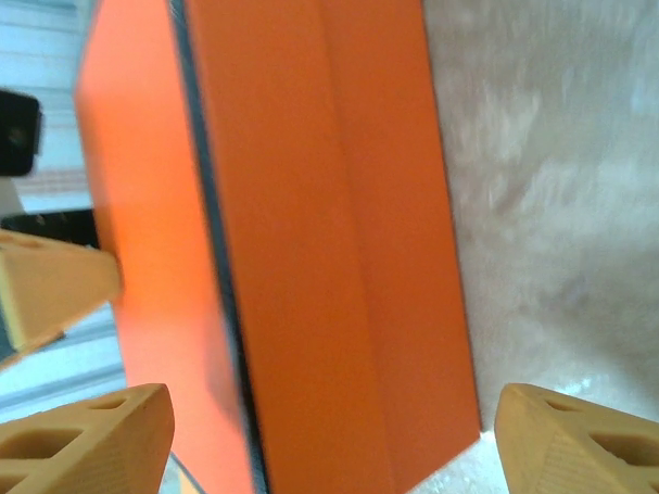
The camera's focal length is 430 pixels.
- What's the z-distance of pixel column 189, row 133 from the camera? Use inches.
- about 3.2 inches
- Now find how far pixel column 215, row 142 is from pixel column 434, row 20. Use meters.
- about 0.076 meters
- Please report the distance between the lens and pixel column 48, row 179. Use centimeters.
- about 56.6 centimeters
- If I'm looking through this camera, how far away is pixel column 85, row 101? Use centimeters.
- about 17.2 centimeters
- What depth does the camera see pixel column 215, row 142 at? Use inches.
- about 3.1 inches
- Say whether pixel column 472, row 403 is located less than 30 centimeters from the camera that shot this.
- yes
